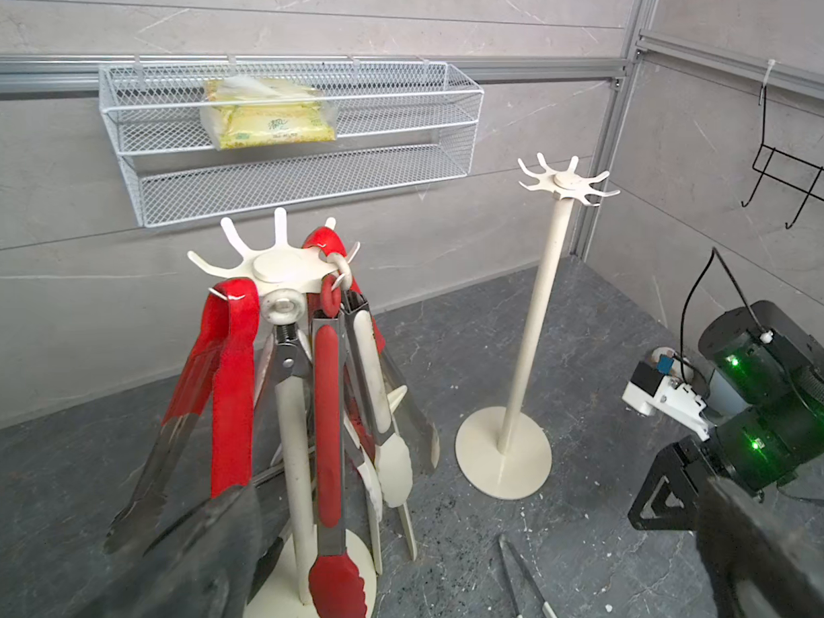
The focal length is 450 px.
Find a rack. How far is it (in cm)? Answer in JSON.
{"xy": [399, 100], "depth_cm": 61.1}
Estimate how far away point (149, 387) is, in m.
0.667
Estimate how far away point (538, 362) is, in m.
0.802
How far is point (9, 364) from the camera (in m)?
0.592
